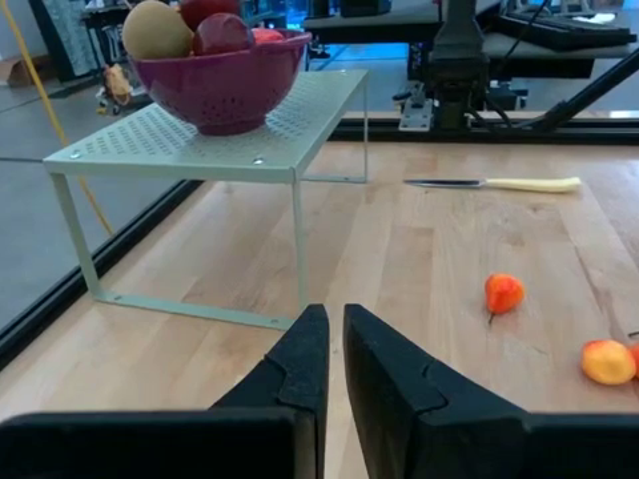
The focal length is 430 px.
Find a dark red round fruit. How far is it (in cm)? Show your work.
Pixel: (224, 33)
Edge pixels: (194, 36), (249, 29)
Apparent span = sqrt((249 - 194)**2 + (36 - 29)**2) = 55 px
Actual span ~ 4.0 cm
Distance = focal length * actual span / apparent span = 430 * 4.0 / 55 = 31.3 cm
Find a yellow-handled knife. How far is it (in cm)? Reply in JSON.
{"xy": [563, 185], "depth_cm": 53.5}
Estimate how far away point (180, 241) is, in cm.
52.5
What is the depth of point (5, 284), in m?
2.033
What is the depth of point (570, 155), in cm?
62.9
